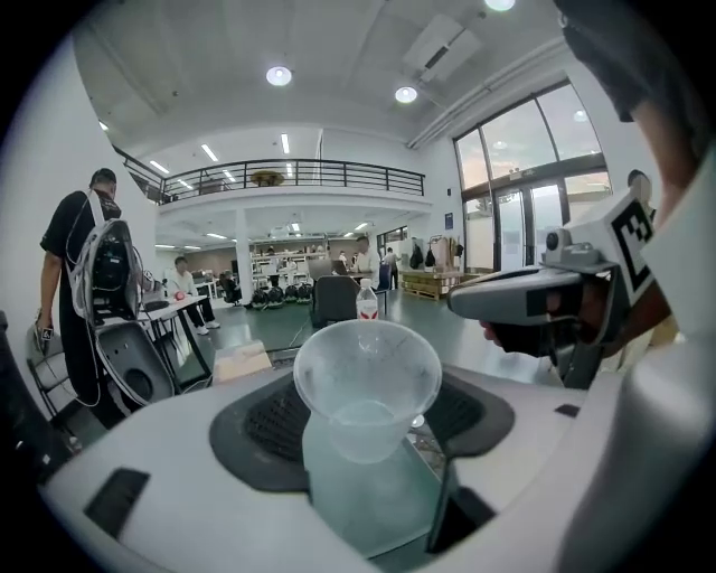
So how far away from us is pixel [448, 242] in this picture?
415.9 centimetres, roughly.
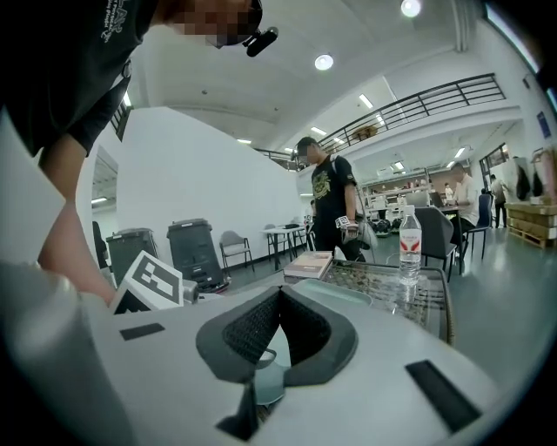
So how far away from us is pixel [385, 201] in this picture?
321.1 centimetres, roughly.
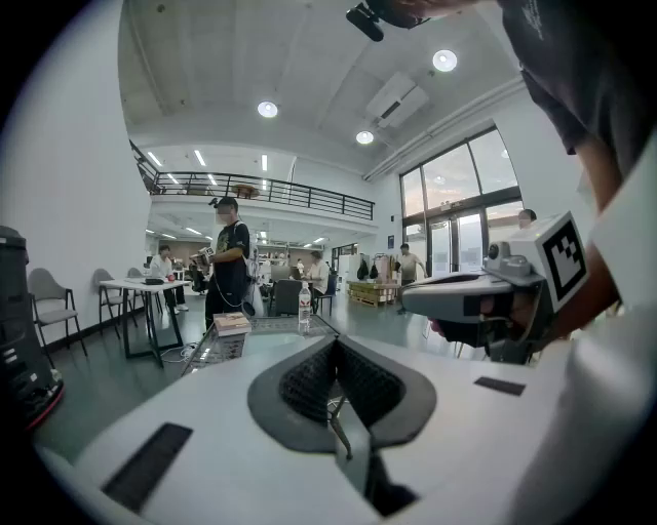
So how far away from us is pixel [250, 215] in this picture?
401.6 centimetres, roughly.
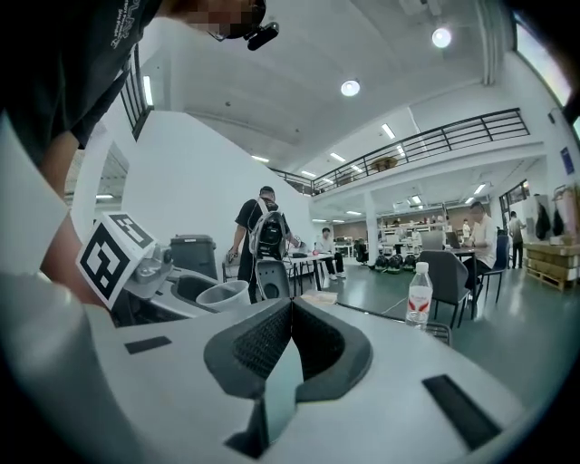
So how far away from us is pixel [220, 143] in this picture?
228.4 centimetres, roughly.
